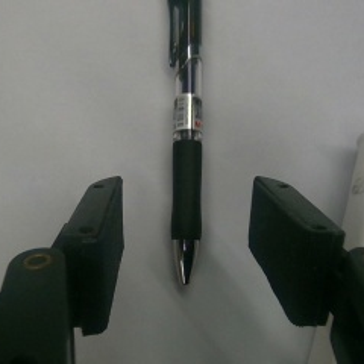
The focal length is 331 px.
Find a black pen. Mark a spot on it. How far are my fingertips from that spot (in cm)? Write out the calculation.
Where the fingertips would meet: pixel (179, 201), depth ≈ 11.2 cm
Black pen: pixel (188, 173), depth ≈ 12.5 cm
Ahead = object depth - fingertip depth = 12.5 - 11.2 = 1.3 cm
Right of the fingertips ≈ 0.5 cm
Down from the fingertips ≈ -1.0 cm
Total distance = √(ahead² + right² + down²) = √(1.3² + 0.5² + (-1.0)²) = 1.7 cm
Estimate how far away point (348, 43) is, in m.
0.149
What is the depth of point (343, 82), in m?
0.144
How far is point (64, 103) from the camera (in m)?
0.143
